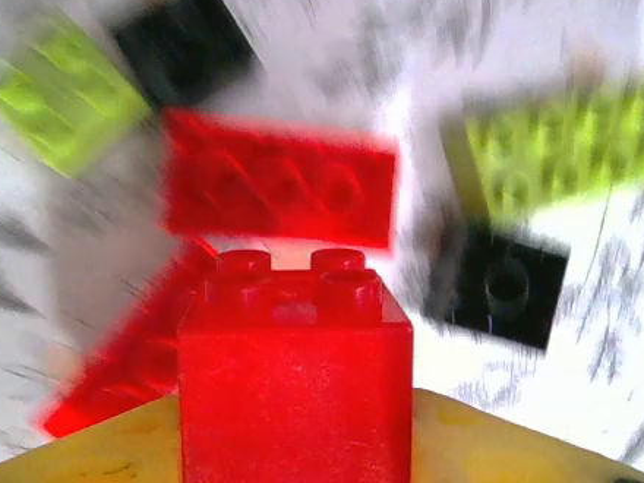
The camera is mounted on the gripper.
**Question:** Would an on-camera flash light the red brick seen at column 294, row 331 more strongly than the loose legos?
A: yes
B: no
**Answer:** A

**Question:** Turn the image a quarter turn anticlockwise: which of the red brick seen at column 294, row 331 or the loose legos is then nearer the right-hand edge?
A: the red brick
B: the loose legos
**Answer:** A

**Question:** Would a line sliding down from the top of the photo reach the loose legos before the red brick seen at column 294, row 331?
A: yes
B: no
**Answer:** A

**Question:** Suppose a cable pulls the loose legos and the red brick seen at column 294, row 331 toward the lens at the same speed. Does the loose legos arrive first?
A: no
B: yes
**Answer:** A

